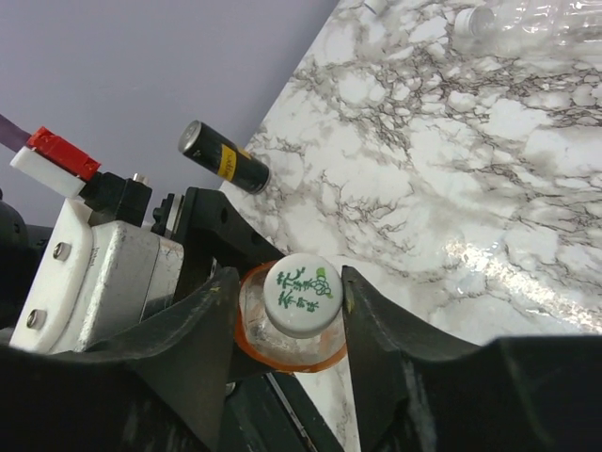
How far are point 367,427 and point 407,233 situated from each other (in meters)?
0.322

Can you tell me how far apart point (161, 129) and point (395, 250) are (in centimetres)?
48.6

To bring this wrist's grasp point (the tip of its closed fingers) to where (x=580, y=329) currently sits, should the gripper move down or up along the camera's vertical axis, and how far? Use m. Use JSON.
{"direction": "down", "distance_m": 0.054}

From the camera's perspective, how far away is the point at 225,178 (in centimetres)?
58.1

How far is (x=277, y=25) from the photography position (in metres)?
0.685

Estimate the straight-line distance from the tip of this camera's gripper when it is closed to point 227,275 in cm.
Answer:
2.7

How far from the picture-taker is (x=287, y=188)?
22.67 inches

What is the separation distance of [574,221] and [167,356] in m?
0.332

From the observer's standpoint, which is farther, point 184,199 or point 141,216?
point 184,199

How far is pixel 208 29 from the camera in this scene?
63.2 cm

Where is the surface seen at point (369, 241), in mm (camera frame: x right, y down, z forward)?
(76, 16, 429)

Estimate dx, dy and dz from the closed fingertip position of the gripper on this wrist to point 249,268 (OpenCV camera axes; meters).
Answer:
(-0.024, 0.003, 0.059)

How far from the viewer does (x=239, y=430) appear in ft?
1.480

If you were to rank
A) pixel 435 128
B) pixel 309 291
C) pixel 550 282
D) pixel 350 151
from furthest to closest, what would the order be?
1. pixel 350 151
2. pixel 435 128
3. pixel 550 282
4. pixel 309 291

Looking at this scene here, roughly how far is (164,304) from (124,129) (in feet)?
2.018

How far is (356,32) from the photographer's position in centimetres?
60.8

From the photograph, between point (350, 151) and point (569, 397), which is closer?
point (569, 397)

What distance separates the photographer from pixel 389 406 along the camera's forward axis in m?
0.068

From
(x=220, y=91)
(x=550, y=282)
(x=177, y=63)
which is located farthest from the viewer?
(x=220, y=91)

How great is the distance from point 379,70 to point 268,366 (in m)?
0.468

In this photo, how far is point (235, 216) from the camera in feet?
0.625

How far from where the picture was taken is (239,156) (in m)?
0.570

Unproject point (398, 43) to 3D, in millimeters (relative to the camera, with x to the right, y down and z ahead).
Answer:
(136, -263, 524)

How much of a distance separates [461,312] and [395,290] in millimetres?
72

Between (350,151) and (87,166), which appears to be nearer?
(87,166)

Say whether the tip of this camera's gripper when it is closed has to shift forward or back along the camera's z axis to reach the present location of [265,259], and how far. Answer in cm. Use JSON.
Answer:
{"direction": "forward", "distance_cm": 6.1}

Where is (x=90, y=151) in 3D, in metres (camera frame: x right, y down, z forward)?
(-0.362, -0.131, 0.623)
